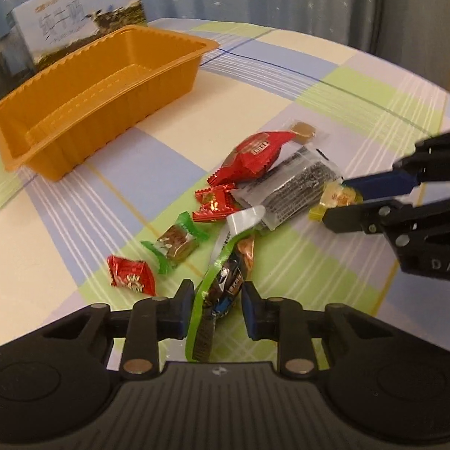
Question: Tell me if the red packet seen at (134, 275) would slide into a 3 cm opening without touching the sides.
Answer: Yes

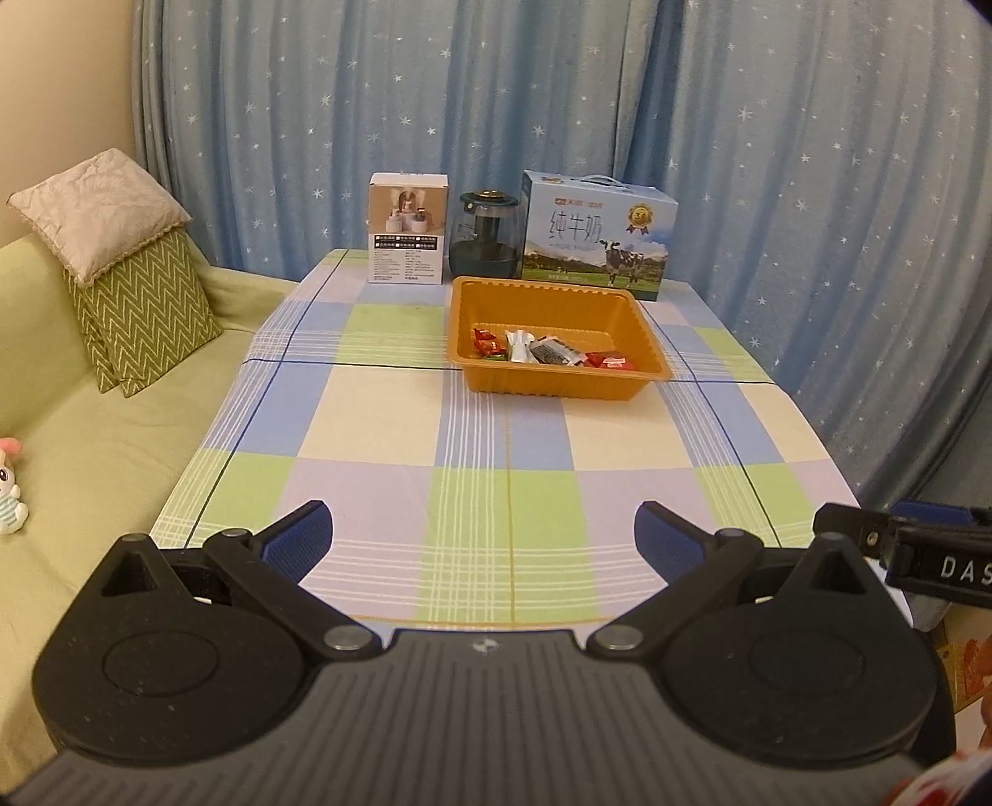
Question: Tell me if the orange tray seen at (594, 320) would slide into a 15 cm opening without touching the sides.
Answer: No

